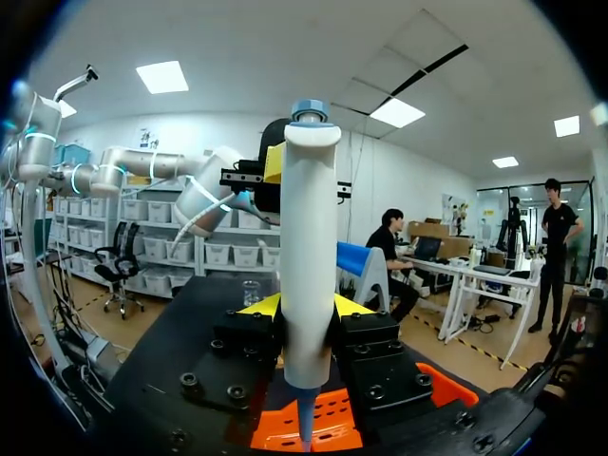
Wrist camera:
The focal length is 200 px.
please estimate depth for the surface at x=428, y=225
3.14 m
please estimate depth for the surface at x=414, y=66
1.31 m
please estimate depth for the surface at x=359, y=196
3.09 m
please estimate depth for the surface at x=185, y=311
0.52 m
